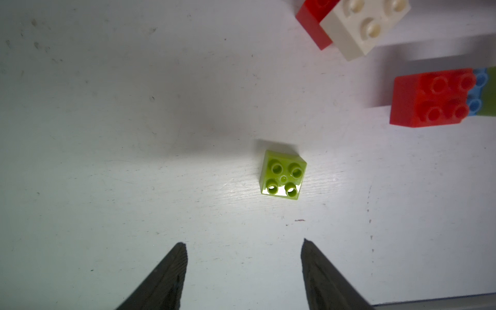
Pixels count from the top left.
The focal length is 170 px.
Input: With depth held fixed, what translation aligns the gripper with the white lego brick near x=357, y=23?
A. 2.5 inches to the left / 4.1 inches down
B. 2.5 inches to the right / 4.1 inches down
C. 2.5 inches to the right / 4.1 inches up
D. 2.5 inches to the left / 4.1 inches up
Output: C
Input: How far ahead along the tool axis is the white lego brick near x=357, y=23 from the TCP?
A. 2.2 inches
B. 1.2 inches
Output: A
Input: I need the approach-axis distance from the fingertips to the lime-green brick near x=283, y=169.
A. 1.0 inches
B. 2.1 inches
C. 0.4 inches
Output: B
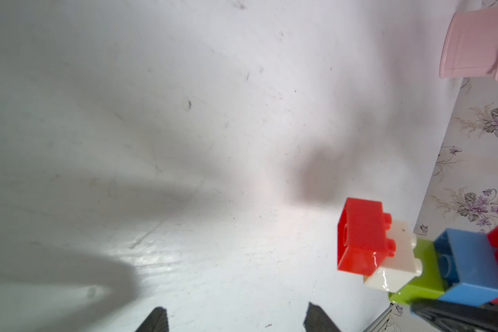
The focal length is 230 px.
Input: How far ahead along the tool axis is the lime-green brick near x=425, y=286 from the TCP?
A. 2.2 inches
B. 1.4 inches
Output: B
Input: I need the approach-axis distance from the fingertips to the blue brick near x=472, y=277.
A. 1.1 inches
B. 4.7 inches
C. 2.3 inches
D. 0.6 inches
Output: A
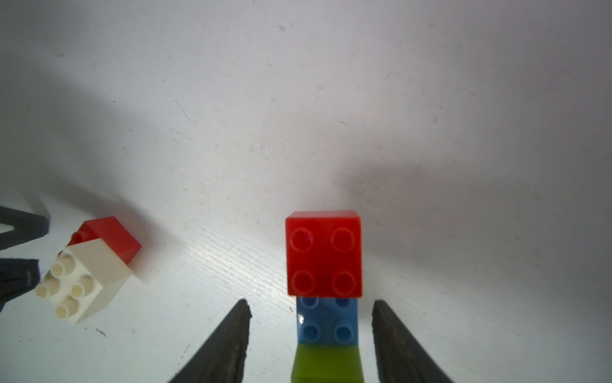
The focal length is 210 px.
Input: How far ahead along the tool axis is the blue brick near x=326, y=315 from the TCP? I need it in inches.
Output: 0.2 inches.
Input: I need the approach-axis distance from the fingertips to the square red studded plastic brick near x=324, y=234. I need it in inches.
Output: 0.3 inches.
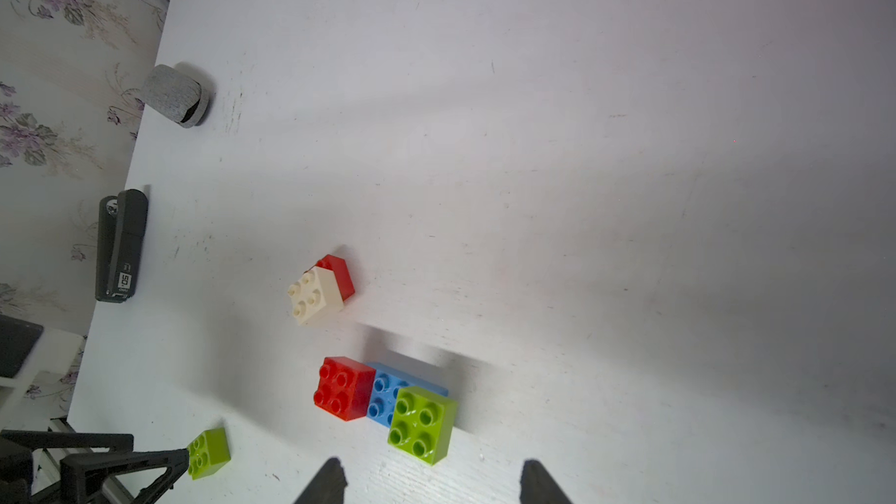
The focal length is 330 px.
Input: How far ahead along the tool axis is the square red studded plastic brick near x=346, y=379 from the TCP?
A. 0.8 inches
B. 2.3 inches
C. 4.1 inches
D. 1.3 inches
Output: C
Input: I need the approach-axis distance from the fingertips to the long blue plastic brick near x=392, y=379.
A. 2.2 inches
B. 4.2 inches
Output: B
